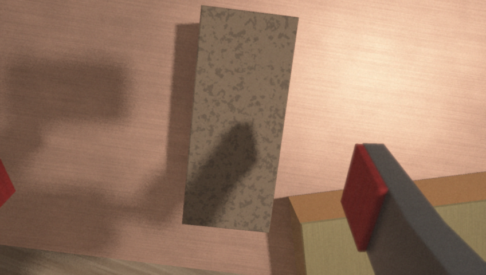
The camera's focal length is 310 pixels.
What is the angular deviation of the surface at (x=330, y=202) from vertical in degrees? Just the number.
0
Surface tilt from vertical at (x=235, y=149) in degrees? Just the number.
90
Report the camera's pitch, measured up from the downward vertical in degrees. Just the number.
10
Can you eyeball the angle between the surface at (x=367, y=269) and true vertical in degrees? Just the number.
90
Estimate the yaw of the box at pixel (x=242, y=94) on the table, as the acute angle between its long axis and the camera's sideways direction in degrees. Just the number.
83
